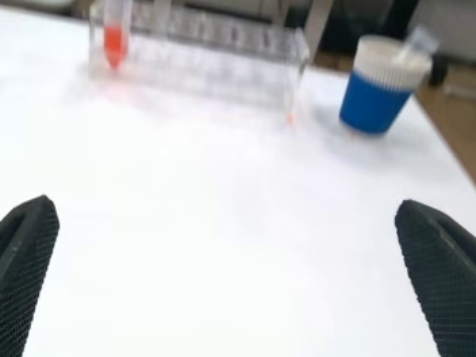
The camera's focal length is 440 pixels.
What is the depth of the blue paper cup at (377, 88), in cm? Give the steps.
Actual size ≈ 10.6 cm
Opposite edges: (357, 130), (401, 41)
Size in the image = √((401 − 357)² + (130 − 41)²) = 99 px
Distance = focal length × actual size / size in the image = 440 × 10.6 / 99 = 47.1 cm
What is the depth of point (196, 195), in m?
0.378
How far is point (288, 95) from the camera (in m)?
0.516
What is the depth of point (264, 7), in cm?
324.3
